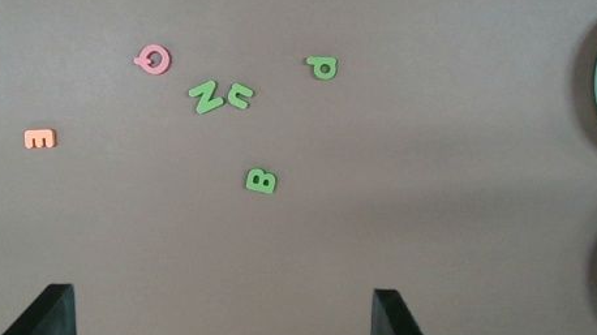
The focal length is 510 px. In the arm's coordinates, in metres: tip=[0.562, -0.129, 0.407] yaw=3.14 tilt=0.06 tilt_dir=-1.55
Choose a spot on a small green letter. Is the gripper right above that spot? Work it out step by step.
Small green letter: pixel (261, 181)
Where the gripper would land: (248, 168)
Error right in the image: about 0.015 m
Error up in the image: about -0.016 m
Image right, in the arm's axes = (cos(yaw), sin(yaw)) = (cos(3.14), sin(3.14)) = (-1.000, 0.002)
Image up, in the arm's axes = (-sin(yaw), cos(yaw)) = (-0.002, -1.000)
Move = error right * image right + error up * image up = 0.015 * (-1.000, 0.002) + (-0.016) * (-0.002, -1.000) = (-0.015, 0.016) m
Target = tip + move = (0.562, -0.129) + (-0.015, 0.016) = (0.547, -0.113) m
Distance to move = sqrt((-0.015)^2 + 0.016^2) = 0.022 m
Lined up (within 0.02 m)? 0.022 >= 0.02, so no
